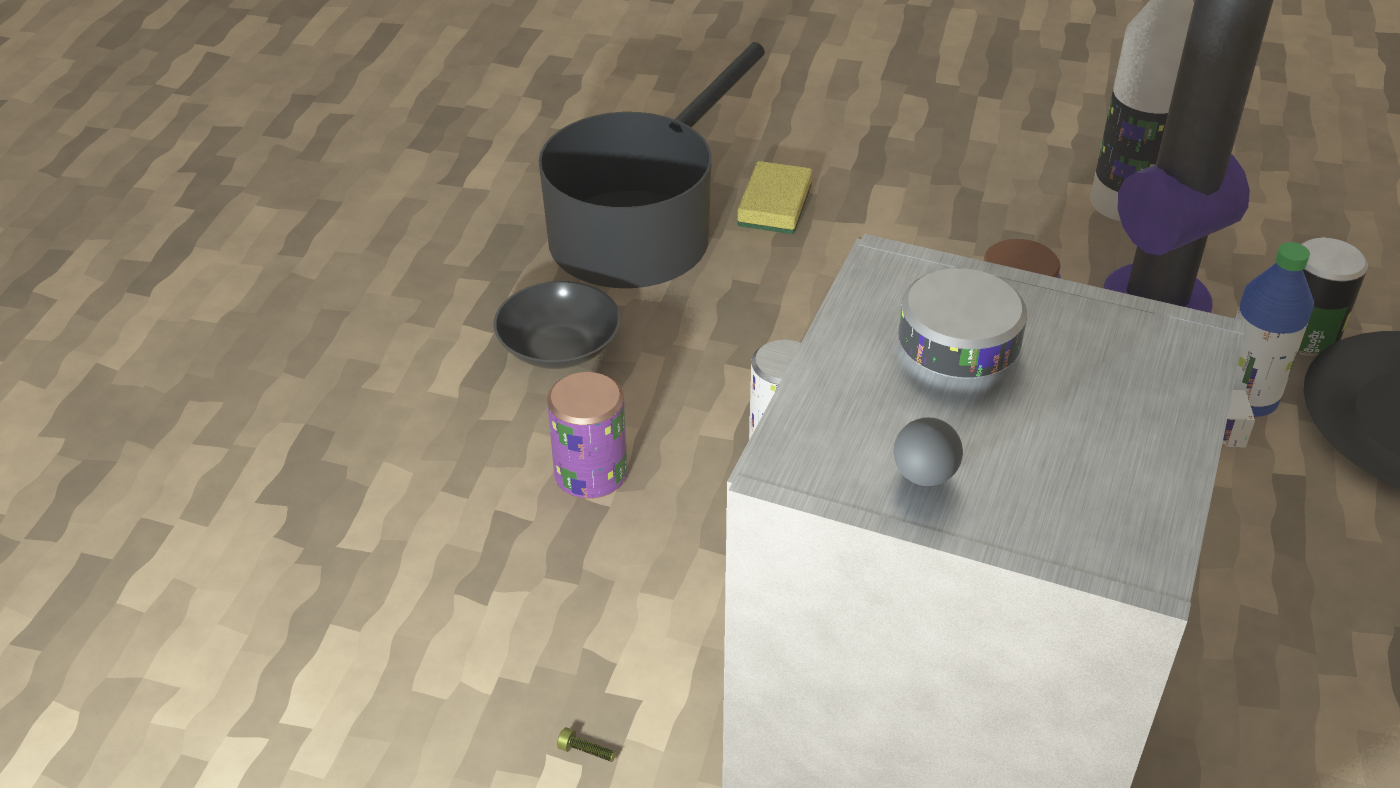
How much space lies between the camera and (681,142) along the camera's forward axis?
1.80 meters

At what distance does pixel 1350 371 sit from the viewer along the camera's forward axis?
161.9 centimetres

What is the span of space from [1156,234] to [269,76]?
48.29 inches

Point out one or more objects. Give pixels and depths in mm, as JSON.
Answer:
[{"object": "sponge", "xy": [774, 197], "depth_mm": 1832}, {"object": "can", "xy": [962, 323], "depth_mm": 1007}]

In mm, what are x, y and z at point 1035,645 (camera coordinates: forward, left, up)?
(926, -207, -155)

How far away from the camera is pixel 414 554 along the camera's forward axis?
1.44 m

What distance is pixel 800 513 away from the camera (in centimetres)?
92.9

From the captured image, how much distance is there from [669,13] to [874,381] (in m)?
1.34

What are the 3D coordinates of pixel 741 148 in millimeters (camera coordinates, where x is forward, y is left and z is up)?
(1957, -54, 320)

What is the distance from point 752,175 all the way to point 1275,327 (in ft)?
2.17

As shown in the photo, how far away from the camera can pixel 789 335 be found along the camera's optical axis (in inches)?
66.14

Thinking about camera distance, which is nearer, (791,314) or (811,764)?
(811,764)

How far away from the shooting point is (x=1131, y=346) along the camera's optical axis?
41.05 inches

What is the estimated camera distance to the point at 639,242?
66.83 inches

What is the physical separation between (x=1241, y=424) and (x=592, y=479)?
66.0 centimetres

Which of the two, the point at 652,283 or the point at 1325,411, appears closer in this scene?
the point at 1325,411

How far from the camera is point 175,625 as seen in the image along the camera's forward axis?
1379 millimetres
